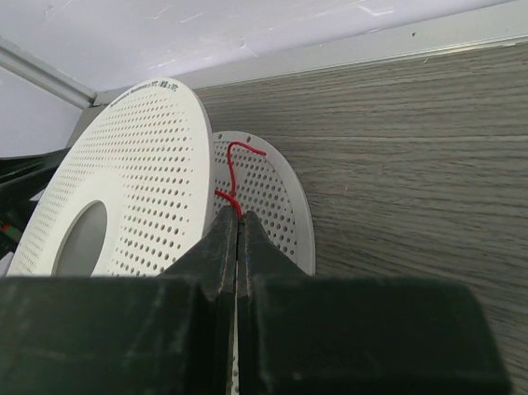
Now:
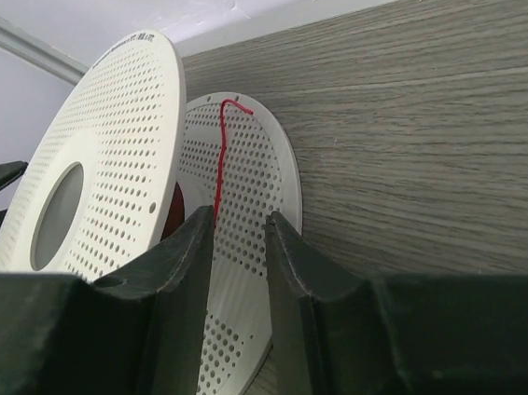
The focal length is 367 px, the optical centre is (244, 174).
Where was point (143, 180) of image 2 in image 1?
[174, 232]
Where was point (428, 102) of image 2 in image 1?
[433, 159]
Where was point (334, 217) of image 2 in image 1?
[346, 263]
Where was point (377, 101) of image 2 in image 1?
[385, 154]
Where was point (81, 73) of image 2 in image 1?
[86, 96]
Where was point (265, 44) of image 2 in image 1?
[275, 87]
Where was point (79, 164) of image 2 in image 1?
[100, 203]
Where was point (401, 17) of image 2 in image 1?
[406, 76]
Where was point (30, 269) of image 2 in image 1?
hidden
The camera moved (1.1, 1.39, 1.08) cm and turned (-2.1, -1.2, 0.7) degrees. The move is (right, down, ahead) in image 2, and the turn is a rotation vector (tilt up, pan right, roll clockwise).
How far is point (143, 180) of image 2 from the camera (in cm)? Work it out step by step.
Match in image 1: (174, 232)
Lens distortion: small
With the camera's turn undone = (174, 232) rotated by (2.1, 1.2, -0.7) degrees = (183, 219)
Shift in x = 183 - 143 = 40 px
Pixels from centre = 183 - 244 = -61 px
Depth = (focal length × move right - pixels from centre × move ahead) / shift = (367 × 1.1 - (-61) × 1.08) / 40 = (403.7 - (-65.88)) / 40 = 469.58 / 40 = 11.7 cm
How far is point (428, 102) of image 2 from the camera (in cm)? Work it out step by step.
Match in image 1: (433, 159)
Lens distortion: small
With the camera's turn undone = (433, 159) rotated by (2.1, 1.2, -0.7) degrees = (443, 143)
Shift in y = 143 - 102 = 41 px
Pixels from centre = 143 - 174 = -31 px
Depth = (focal length × move down - pixels from centre × move ahead) / shift = (367 × 1.39 - (-31) × 1.08) / 41 = (510.13 - (-33.48)) / 41 = 543.61 / 41 = 13.3 cm
